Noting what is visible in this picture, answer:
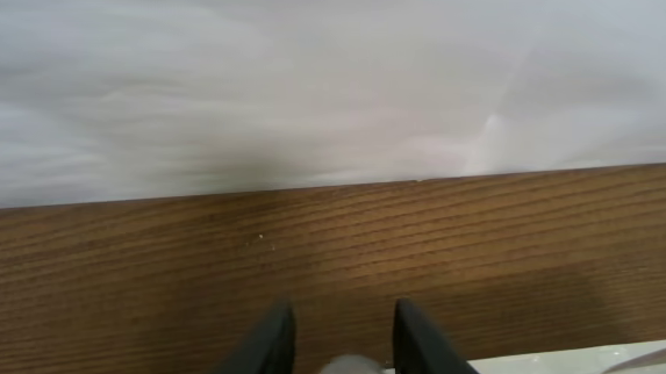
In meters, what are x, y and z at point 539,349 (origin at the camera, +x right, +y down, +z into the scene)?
(0.113, 0.089, 0.202)

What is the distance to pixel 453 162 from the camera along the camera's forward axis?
26.7 centimetres

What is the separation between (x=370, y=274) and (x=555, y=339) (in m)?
0.108

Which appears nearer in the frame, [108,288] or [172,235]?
[108,288]

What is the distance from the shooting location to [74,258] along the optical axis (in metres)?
0.228

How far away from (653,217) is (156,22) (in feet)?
1.110

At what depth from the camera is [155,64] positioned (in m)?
0.186

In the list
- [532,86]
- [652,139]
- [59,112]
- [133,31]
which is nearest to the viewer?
[133,31]

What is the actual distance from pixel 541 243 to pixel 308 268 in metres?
0.154

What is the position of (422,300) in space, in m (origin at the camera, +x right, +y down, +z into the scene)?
(0.052, 0.066, 0.218)

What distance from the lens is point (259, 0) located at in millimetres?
168

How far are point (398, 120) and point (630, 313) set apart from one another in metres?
0.179

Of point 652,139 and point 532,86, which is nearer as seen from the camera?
point 532,86

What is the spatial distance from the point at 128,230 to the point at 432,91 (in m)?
0.208

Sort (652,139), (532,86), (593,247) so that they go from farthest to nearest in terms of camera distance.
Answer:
(652,139) > (593,247) > (532,86)

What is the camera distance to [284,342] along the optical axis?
8.3cm

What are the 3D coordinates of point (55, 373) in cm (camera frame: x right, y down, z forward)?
(-13.7, 9.2, 18.8)

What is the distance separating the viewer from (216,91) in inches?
7.95

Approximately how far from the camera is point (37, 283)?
0.712ft

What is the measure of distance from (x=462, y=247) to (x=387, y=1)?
154mm

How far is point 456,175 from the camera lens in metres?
0.279

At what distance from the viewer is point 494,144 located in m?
0.259

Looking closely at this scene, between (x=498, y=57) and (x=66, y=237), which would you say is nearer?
(x=498, y=57)
